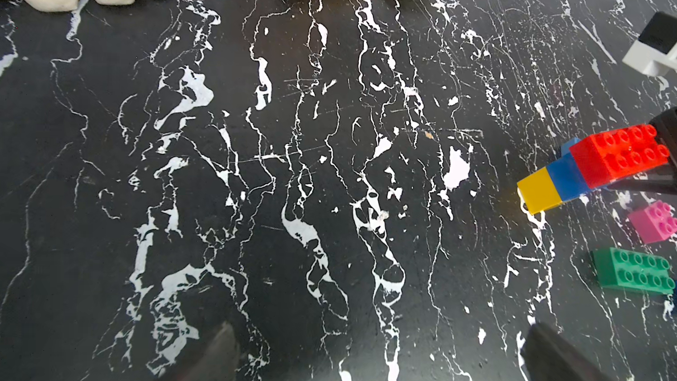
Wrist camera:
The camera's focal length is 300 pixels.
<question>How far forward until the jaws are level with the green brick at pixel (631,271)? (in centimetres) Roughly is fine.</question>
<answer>14</answer>
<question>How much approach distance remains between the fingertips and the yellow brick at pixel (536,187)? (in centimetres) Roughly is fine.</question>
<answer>18</answer>
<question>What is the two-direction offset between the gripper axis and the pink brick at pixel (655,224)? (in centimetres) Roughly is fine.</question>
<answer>28 to the right and 9 down</answer>
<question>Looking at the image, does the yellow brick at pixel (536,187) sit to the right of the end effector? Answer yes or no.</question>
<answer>Yes.</answer>
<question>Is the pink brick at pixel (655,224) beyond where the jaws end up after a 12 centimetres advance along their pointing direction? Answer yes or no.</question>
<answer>Yes.</answer>
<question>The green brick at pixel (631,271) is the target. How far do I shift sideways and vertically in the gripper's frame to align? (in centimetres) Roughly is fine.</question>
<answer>23 to the right and 11 down</answer>
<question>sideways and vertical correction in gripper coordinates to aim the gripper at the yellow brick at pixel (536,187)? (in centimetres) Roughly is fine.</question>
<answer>14 to the right and 5 down</answer>
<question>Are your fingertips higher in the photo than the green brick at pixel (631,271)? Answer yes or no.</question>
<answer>No.</answer>
